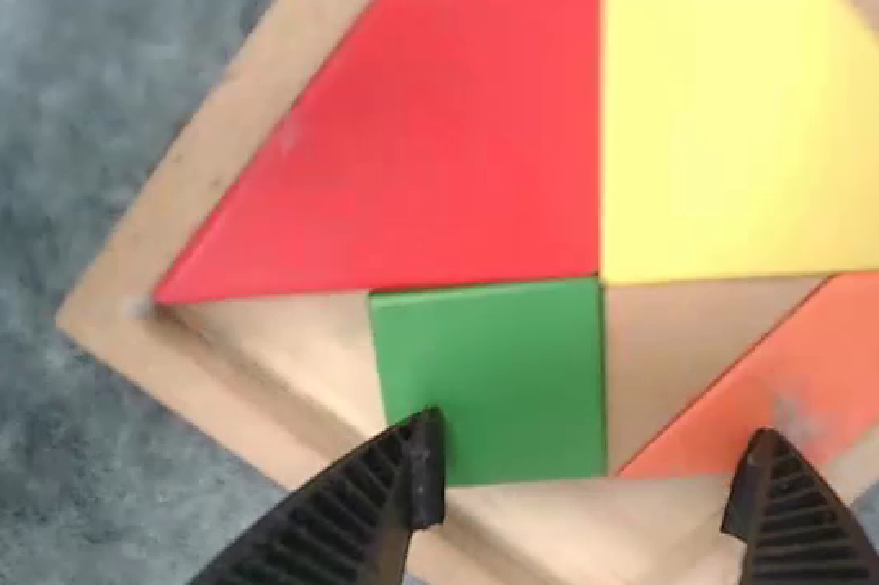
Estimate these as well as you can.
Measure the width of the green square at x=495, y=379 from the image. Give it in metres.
0.038 m, roughly.
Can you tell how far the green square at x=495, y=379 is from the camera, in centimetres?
12.8 cm.
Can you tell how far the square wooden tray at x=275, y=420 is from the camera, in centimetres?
It's 12.8 cm away.
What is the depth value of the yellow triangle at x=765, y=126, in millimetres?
About 110 mm.
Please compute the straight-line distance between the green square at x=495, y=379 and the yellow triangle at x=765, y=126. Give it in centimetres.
Estimated: 5.8 cm.
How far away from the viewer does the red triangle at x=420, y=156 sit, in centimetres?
Somewhere near 11.2 cm.
